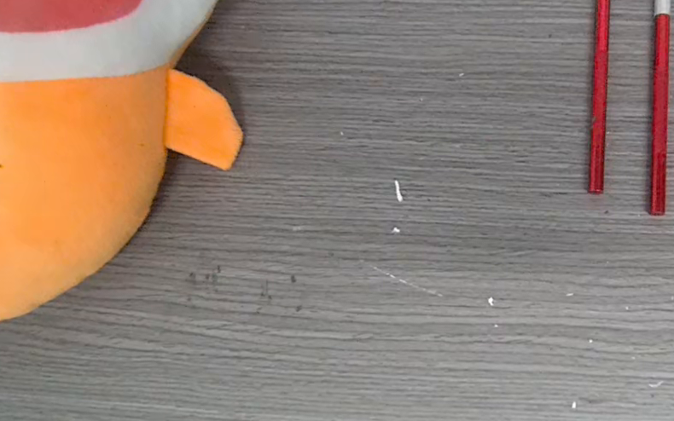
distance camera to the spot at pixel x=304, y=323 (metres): 0.28
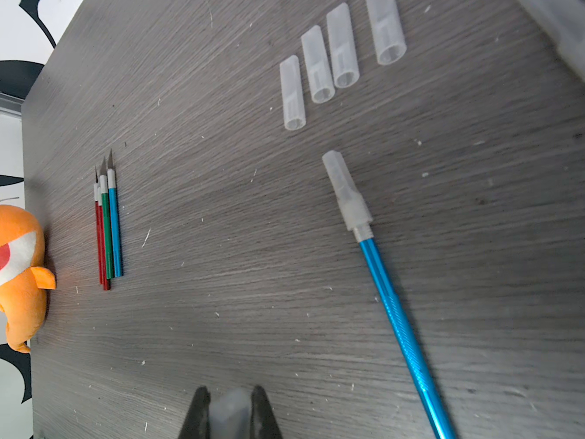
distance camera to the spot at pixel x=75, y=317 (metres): 0.36
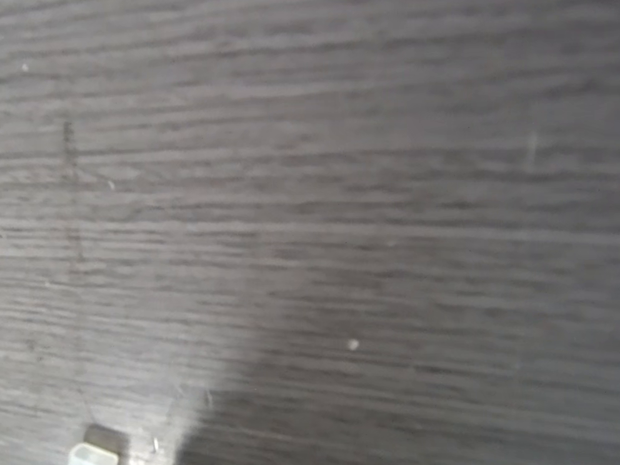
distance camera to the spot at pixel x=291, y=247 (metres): 0.08
